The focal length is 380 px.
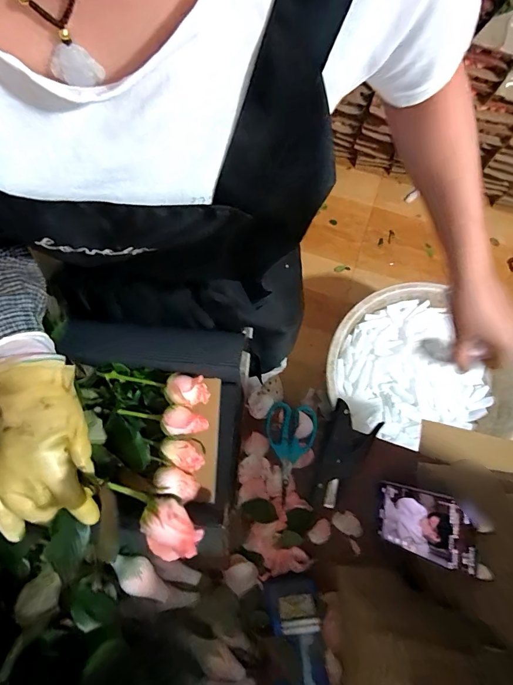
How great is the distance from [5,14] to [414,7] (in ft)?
0.61

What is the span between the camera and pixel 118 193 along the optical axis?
0.23 meters

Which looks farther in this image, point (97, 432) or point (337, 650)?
point (337, 650)

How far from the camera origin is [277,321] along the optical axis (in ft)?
1.84

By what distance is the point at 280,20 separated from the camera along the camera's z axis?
0.17 meters

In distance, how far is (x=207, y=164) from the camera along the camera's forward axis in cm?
22.2

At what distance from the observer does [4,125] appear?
0.644ft

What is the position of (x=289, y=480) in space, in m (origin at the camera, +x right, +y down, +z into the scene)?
(0.049, 0.202, 0.561)

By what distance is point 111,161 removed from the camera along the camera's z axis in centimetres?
21.8

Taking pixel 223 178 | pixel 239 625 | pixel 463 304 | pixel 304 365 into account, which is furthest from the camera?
pixel 304 365

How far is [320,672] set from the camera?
481 mm

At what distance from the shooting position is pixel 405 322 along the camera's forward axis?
1.20 metres

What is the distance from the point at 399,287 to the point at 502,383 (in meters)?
0.42

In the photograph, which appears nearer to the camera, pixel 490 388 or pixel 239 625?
pixel 239 625

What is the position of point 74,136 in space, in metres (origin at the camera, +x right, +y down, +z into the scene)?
(-0.098, -0.111, 0.207)

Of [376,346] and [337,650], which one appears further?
[376,346]

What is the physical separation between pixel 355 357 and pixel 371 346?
59 millimetres

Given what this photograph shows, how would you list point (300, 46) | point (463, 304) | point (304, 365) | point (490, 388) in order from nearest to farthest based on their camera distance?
point (300, 46)
point (463, 304)
point (490, 388)
point (304, 365)

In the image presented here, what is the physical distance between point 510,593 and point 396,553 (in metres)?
0.22

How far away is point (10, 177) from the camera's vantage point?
21.3 cm

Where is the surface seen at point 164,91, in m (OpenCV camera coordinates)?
(-0.046, -0.125, 0.190)

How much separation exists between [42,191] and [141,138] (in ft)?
0.22

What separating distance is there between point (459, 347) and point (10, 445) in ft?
1.62
